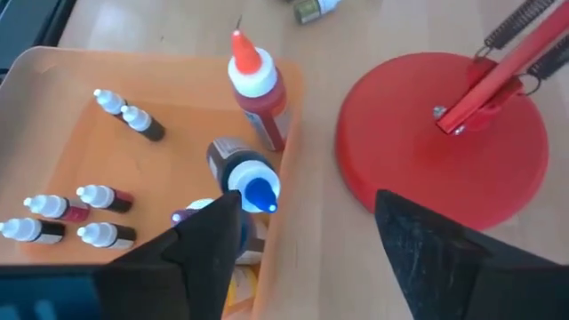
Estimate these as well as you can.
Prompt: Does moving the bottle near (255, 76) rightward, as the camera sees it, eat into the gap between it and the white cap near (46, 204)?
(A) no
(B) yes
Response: (A)

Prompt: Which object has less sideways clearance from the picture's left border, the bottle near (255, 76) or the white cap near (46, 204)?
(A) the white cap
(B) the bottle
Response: (A)

